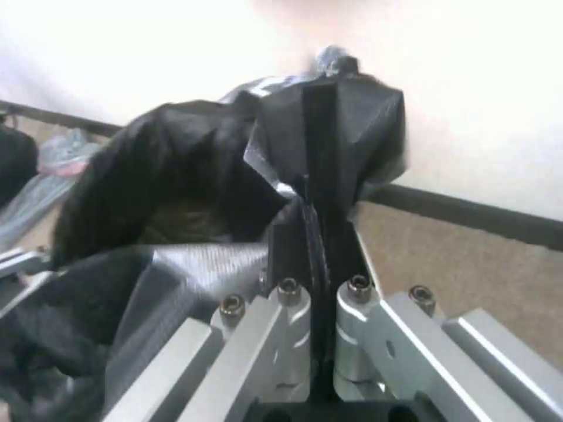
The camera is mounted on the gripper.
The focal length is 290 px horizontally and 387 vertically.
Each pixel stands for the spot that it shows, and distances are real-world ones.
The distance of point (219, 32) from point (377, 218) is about 431mm.
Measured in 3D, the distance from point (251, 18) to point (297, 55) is 86mm.
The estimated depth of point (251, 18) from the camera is 460mm.
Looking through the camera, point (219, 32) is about 503mm away.
